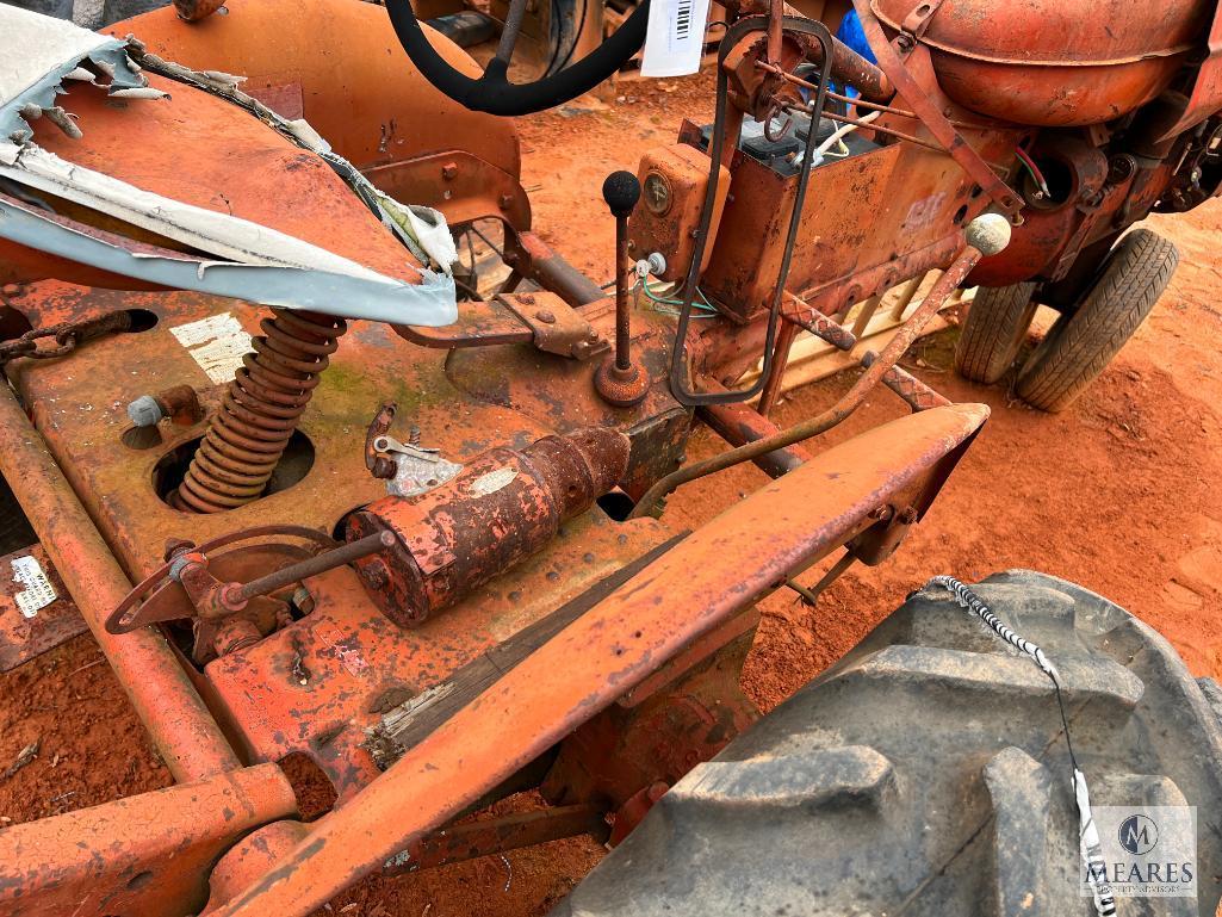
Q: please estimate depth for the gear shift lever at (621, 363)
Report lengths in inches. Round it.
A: About 45in.
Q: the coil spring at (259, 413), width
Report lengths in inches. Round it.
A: Around 3in, I'd say.
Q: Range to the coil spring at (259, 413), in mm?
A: About 980mm.
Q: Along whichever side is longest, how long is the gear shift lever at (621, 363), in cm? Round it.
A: Around 23cm long.
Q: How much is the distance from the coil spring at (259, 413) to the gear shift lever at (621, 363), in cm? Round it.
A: roughly 35cm
